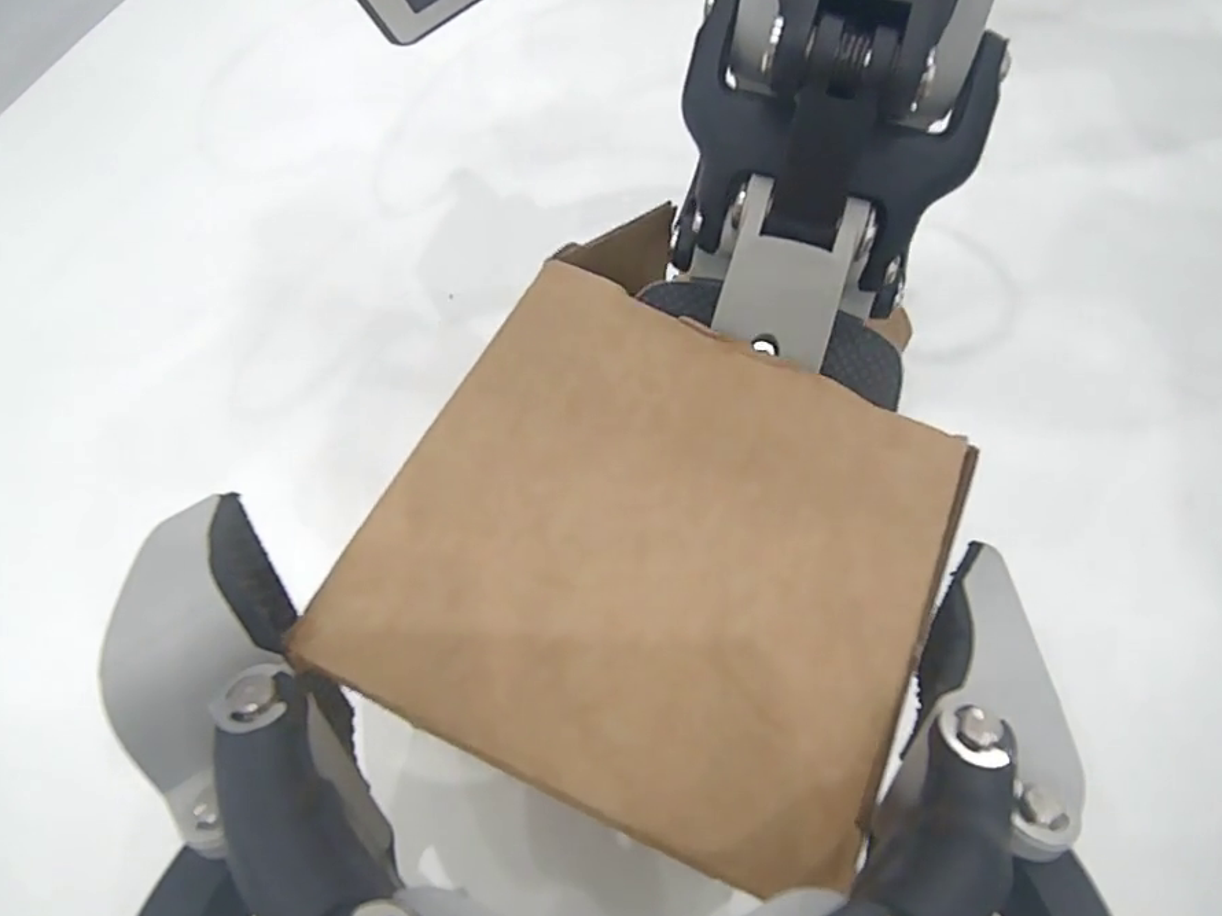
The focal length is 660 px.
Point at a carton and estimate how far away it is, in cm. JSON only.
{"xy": [641, 603], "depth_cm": 9.2}
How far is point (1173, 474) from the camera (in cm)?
21.1
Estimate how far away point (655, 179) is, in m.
0.24
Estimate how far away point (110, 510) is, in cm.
17.6
